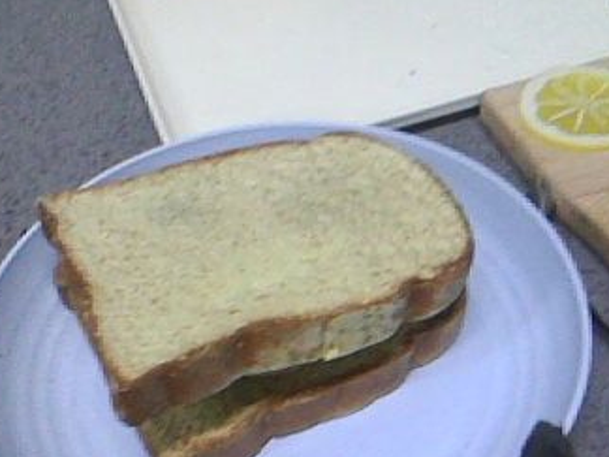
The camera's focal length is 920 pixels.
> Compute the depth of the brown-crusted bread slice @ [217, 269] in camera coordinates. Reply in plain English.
In camera coordinates, the brown-crusted bread slice @ [217, 269] has a depth of 309 millimetres.
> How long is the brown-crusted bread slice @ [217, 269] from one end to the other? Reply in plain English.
The overall length of the brown-crusted bread slice @ [217, 269] works out to 141 millimetres.
